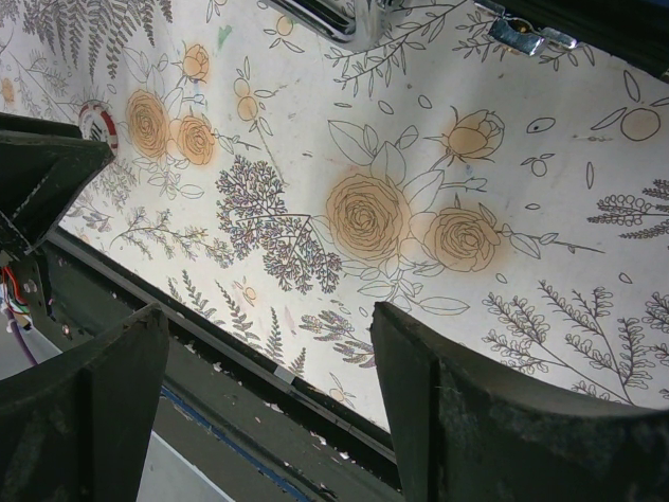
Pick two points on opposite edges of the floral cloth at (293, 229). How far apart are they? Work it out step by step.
True span ≈ 17.9 cm
Opposite edges: (293, 21), (293, 371)
Span in the image = 371 − 21 = 350 px
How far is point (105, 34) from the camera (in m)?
0.27
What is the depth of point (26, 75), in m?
0.34
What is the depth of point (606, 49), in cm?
10.6
